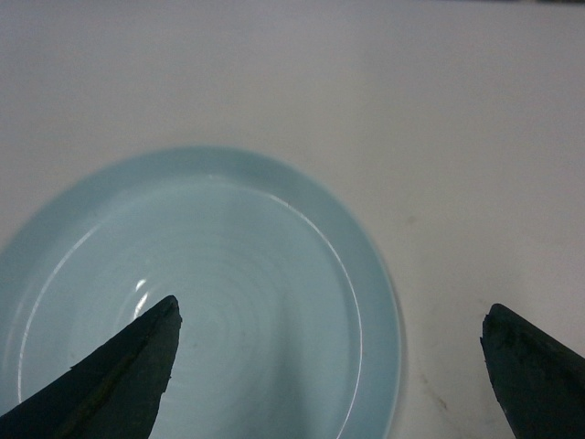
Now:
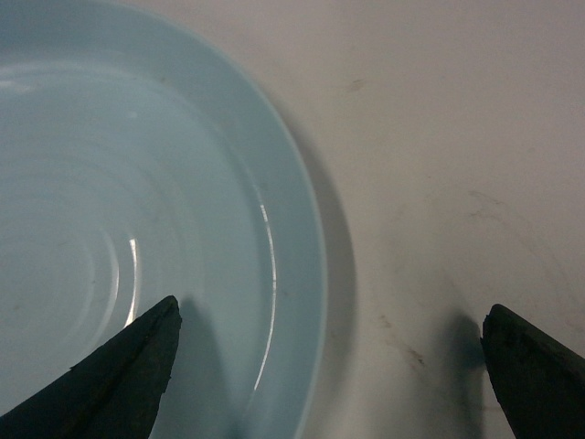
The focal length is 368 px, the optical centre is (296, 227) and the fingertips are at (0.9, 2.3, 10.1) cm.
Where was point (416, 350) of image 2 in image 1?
[442, 399]
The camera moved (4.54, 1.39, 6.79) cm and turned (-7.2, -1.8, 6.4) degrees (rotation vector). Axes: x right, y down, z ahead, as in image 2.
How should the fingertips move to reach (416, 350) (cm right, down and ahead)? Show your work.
In image 1: (442, 399)
Lens distortion: small
Corrected for the turn = (442, 399) rotated by (7.2, 1.8, -6.4) degrees = (464, 330)
Parallax in x = 464 - 416 = 48 px
Pixels from centre = 464 - 296 = 168 px
Depth = (focal length * move right - pixels from centre * move ahead) / parallax = (368 * 4.54 - 168 * 6.79) / 48 = (1670.72 - 1140.72) / 48 = 530 / 48 = 11.0 cm
Right of the camera = (x - centre x) * depth / focal length = (416 - 296) * 11.0 / 368 = 3.6 cm
Down from the camera = (y - centre y) * depth / focal length = (350 - 227) * 11.0 / 368 = 3.7 cm
From the fingertips = (right, down, depth) - fingertips = (3.6, 3.7, 11.0) - (0.9, 2.3, 10.1) = (2.7, 1.4, 0.9) cm
Would closing now pinch that exact spot? maybe
